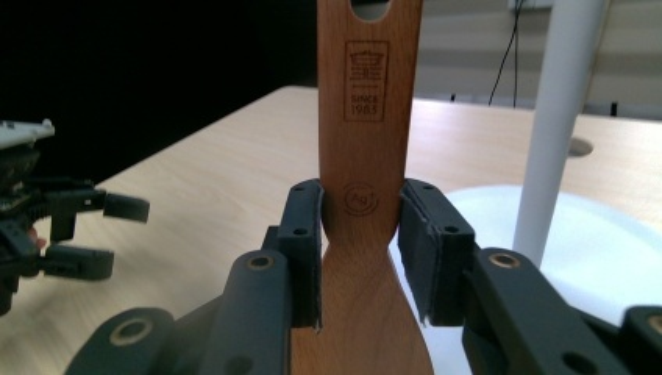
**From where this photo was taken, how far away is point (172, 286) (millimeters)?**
Approximately 307 millimeters.

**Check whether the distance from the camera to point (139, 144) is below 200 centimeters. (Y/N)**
Y.

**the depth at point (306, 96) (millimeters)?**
Approximately 688 millimeters.

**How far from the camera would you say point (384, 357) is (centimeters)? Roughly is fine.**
Approximately 10 centimeters.

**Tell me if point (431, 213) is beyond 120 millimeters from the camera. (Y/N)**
N.

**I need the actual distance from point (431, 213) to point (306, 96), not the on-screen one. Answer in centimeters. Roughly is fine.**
Approximately 64 centimeters.

